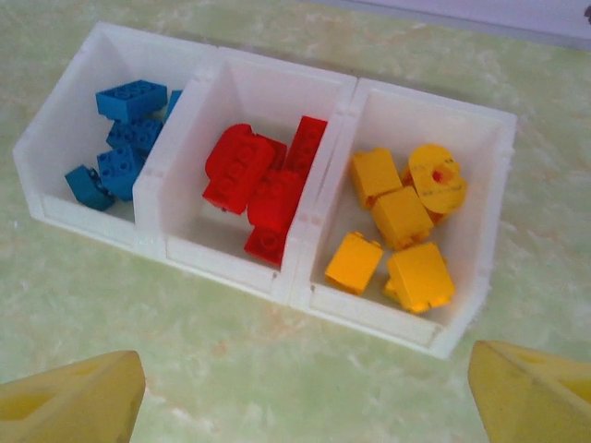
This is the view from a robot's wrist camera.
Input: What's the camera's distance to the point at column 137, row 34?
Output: 314 millimetres.
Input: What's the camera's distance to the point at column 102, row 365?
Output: 81 millimetres.
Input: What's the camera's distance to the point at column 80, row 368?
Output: 81 millimetres.
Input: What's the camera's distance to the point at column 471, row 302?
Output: 226 millimetres.
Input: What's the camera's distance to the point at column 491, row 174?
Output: 250 millimetres.
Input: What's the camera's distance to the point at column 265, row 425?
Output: 276 millimetres.
